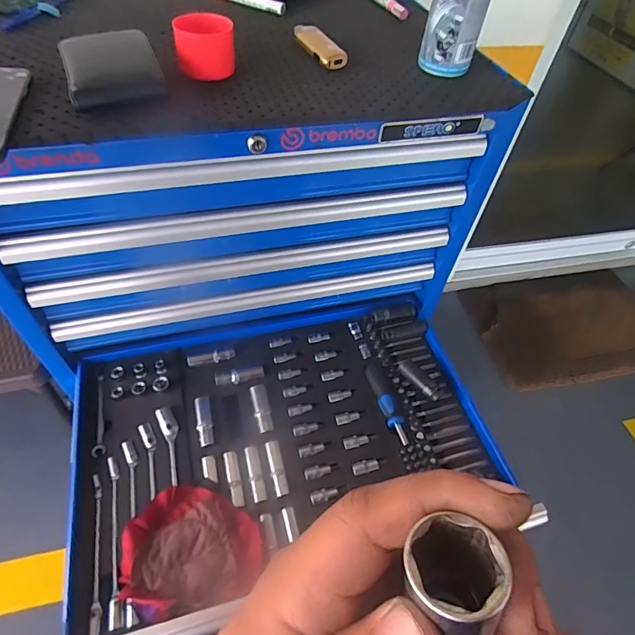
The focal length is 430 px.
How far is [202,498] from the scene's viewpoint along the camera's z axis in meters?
0.577

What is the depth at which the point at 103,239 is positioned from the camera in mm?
596

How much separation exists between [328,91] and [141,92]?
8.01 inches

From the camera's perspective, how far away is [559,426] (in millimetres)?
1368

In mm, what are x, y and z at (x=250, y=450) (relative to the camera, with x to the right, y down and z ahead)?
(-98, 195, 630)

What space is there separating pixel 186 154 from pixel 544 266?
1.577 m

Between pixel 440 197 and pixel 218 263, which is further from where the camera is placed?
pixel 218 263

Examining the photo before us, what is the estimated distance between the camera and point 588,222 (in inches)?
79.57

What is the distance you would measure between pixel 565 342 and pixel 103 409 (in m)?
1.431

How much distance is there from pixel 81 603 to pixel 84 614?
0.040 feet

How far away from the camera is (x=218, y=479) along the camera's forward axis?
60.1 centimetres

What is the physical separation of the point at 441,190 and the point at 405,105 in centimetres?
18.4

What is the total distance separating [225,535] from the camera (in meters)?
0.543

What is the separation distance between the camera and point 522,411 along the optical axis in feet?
4.645

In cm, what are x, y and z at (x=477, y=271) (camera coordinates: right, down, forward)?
(58.6, -17.0, 158.5)

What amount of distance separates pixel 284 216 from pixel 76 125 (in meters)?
0.356

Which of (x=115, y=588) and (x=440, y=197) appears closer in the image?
(x=115, y=588)

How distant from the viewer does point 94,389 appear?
667 mm

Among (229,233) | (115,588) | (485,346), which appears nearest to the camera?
(115,588)

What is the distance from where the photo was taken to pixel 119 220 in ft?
1.957

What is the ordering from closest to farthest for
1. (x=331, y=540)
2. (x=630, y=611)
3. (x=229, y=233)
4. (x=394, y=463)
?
(x=331, y=540) → (x=394, y=463) → (x=229, y=233) → (x=630, y=611)

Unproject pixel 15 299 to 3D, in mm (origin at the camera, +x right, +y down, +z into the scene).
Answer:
(-376, -23, 524)
